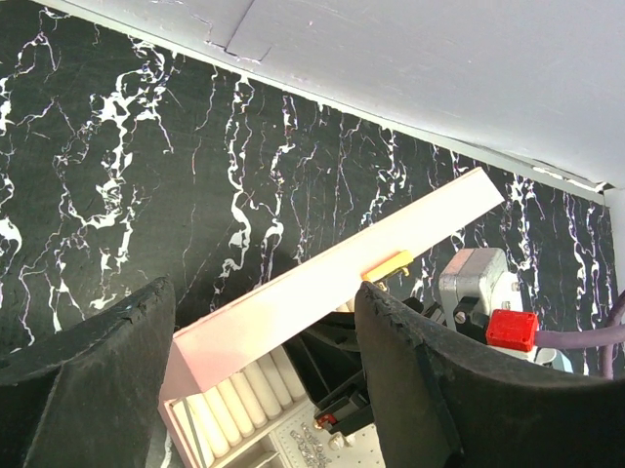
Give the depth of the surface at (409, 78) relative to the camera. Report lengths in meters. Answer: approximately 0.536m
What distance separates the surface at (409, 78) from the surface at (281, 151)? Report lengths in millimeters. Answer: approximately 185mm
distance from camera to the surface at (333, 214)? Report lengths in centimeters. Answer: approximately 52.2cm
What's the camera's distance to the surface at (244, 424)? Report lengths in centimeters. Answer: approximately 34.8cm
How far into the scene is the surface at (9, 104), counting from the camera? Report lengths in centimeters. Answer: approximately 36.4cm
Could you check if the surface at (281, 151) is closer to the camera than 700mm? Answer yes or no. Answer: yes
